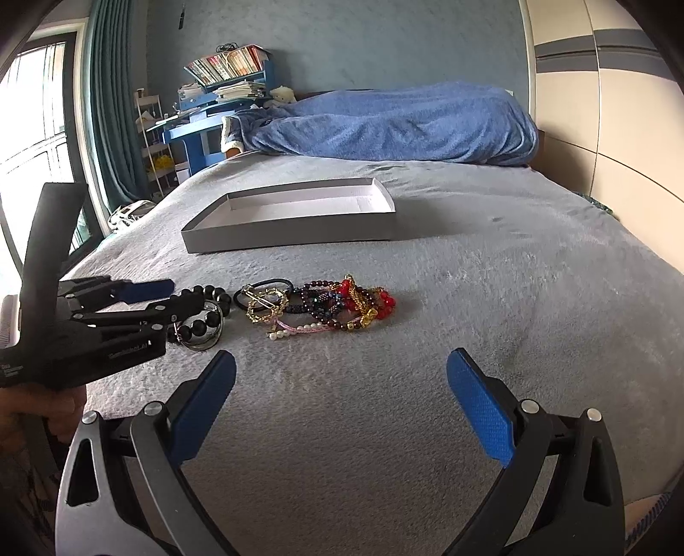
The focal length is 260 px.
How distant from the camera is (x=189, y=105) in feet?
4.70

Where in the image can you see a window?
[34, 128]

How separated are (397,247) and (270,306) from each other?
170mm

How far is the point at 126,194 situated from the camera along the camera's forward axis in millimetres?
1433

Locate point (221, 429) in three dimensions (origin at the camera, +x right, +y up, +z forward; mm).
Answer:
(-73, -92, 133)

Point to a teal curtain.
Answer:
[107,120]

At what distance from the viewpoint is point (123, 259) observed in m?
0.35

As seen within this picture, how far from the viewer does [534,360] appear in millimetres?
153

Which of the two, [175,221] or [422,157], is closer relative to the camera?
[175,221]

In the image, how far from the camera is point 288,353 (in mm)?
187

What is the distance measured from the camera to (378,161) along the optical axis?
958 millimetres

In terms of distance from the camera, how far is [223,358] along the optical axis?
102 mm

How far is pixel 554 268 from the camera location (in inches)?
9.93

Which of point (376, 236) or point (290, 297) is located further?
point (376, 236)

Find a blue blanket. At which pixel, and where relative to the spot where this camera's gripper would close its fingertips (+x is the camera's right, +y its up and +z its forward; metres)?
[385, 124], offset (0.188, 0.667, 0.789)

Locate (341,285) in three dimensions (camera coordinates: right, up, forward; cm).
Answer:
(0.2, -0.3, 23.2)

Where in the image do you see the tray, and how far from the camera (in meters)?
[291,233], 0.320 meters

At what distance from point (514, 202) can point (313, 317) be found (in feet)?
1.70

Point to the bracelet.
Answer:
(209,306)

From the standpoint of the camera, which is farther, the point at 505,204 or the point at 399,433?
the point at 505,204

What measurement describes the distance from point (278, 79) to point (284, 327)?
198.3cm

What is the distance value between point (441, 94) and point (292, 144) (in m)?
0.74
